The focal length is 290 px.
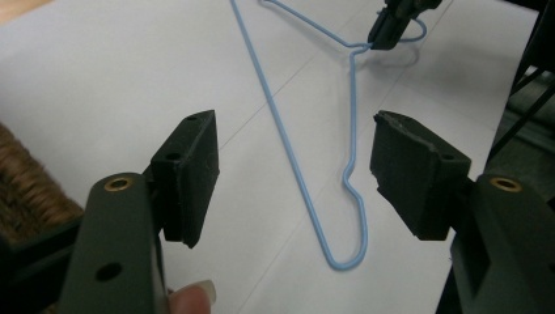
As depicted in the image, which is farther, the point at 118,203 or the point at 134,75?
the point at 134,75

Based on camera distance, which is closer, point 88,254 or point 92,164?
point 88,254

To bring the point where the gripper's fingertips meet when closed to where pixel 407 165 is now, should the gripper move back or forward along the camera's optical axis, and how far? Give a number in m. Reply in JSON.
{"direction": "back", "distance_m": 0.017}

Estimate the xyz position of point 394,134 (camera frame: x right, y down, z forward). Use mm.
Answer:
(40, -8, 97)

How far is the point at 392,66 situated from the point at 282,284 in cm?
26.0

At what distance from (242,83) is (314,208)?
0.149m

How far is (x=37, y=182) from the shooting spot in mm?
104

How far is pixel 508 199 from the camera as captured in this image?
6.8cm

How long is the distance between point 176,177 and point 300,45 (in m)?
0.291

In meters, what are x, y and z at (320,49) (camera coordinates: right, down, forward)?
(0.049, -0.125, 0.327)

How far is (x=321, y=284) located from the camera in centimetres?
19.6

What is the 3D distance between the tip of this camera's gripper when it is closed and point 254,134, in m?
0.155

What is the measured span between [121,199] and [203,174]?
1.11 inches

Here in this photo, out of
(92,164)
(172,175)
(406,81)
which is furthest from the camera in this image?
(406,81)

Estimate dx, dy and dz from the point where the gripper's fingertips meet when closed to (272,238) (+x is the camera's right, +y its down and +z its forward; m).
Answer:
(-0.008, 0.065, 0.103)

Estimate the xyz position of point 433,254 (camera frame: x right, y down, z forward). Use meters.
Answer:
(0.117, 0.073, 0.211)

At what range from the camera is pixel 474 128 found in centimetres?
27.8

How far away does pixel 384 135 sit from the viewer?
4.08 inches

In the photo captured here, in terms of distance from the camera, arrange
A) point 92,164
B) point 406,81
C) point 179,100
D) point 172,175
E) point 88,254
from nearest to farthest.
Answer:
point 88,254 < point 172,175 < point 92,164 < point 179,100 < point 406,81

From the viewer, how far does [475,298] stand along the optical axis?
0.212ft

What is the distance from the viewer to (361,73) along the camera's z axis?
30.9 cm

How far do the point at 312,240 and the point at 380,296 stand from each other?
0.059m

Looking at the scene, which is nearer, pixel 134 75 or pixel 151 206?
pixel 151 206

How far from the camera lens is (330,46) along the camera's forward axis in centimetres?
33.1

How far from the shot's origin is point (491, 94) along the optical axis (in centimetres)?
30.5

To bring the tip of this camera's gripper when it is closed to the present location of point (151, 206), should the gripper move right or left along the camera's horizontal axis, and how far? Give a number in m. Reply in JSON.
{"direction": "left", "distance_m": 0.036}

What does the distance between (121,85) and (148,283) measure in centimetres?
28.1
